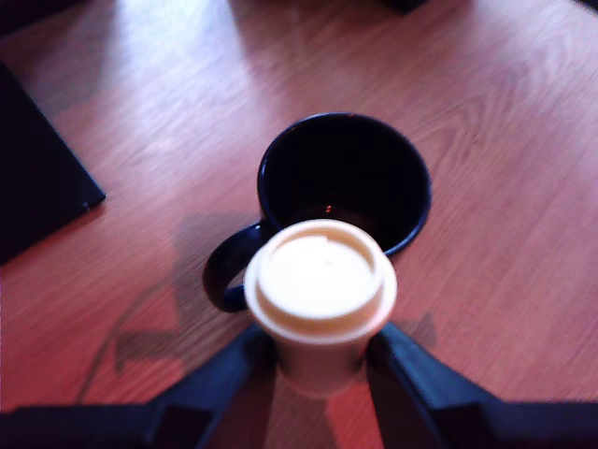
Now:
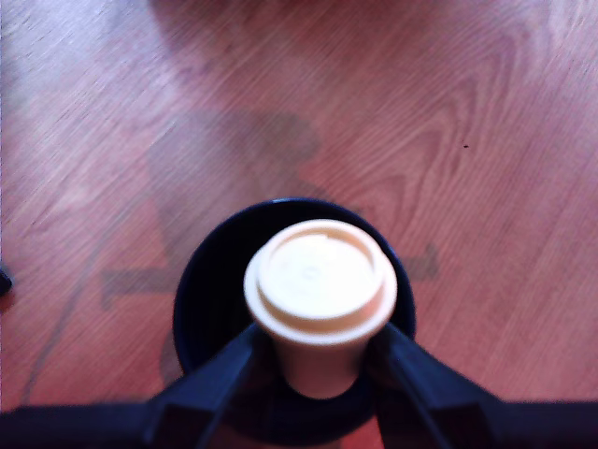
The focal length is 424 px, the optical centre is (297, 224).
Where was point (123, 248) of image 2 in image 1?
[196, 184]
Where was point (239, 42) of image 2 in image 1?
[301, 54]
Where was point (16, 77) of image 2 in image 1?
[128, 59]
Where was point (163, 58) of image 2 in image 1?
[242, 58]
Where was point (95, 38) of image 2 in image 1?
[191, 40]
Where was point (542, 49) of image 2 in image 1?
[539, 81]
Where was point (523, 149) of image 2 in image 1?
[522, 149]
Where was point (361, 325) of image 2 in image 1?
moved
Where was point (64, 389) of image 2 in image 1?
[135, 280]
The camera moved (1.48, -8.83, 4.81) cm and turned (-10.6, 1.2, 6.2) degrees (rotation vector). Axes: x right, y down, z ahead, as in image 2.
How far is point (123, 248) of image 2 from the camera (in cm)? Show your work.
Match in image 1: (196, 184)
Lens distortion: small
With the camera's turn undone = (196, 184) rotated by (10.6, -1.2, -6.2) degrees = (175, 115)
Parallax in y = 115 - 248 = -133 px
Pixels from centre = 115 - 224 = -109 px
Depth = (focal length × move down - pixels from centre × move ahead) / parallax = (424 × (-8.83) - (-109) × 4.81) / (-133) = (-3743.92 - (-524.29)) / (-133) = -3219.63 / (-133) = 24.2 cm
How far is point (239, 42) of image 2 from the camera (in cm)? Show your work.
Match in image 1: (301, 54)
Lens distortion: small
With the camera's turn undone = (301, 54) rotated by (10.6, -1.2, -6.2) degrees = (267, -44)
Parallax in y = -44 - 42 = -86 px
Pixels from centre = -44 - 224 = -268 px
Depth = (focal length × move down - pixels from centre × move ahead) / parallax = (424 × (-8.83) - (-268) × 4.81) / (-86) = (-3743.92 - (-1289.08)) / (-86) = -2454.84 / (-86) = 28.5 cm
